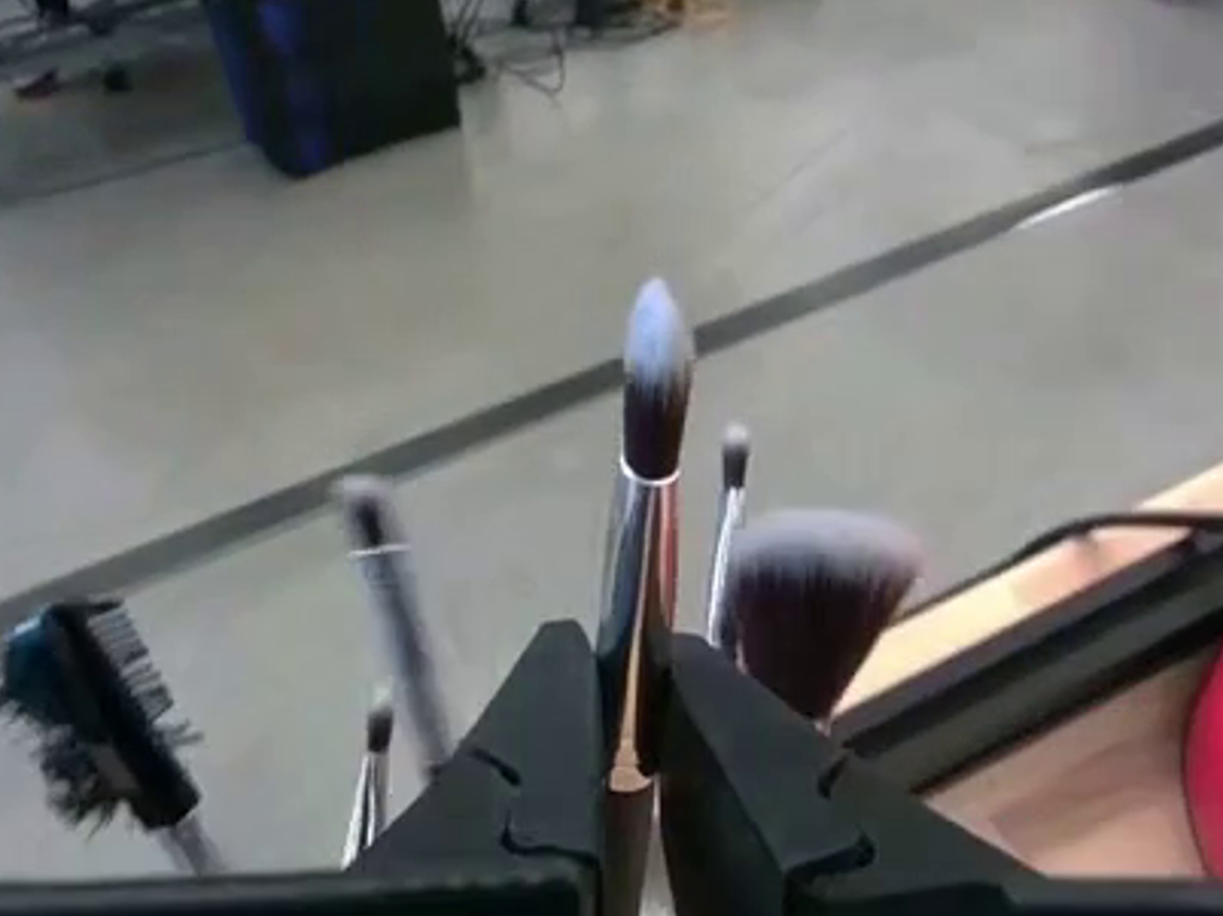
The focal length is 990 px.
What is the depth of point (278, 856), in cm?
114.8
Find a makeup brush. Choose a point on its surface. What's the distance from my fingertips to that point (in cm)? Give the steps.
Where the fingertips would meet: pixel (638, 674), depth: about 11.0 cm
Makeup brush: pixel (819, 564), depth: about 12.1 cm
Ahead = object depth - fingertip depth = 12.1 - 11.0 = 1.1 cm
Right of the fingertips: about 2.3 cm
Down from the fingertips: about -1.1 cm
Straight-line distance = sqrt(ahead^2 + right^2 + down^2) = sqrt(1.1^2 + 2.3^2 + (-1.1)^2) = 2.8 cm
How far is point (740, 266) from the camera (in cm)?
183.1
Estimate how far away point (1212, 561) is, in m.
0.234
